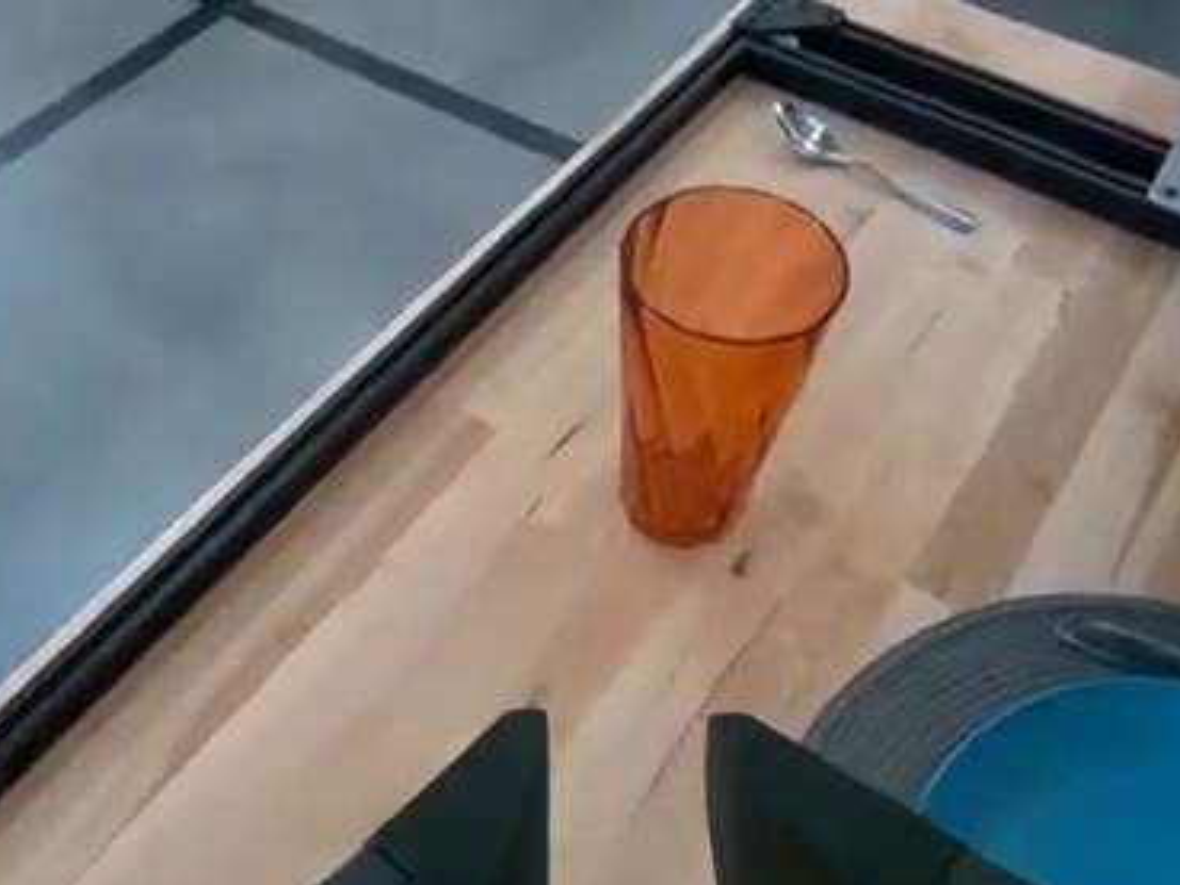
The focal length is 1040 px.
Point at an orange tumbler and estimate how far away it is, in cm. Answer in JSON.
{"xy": [730, 257], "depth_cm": 45.4}
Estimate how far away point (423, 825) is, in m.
0.078
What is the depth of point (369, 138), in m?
2.030
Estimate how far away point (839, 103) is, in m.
0.725
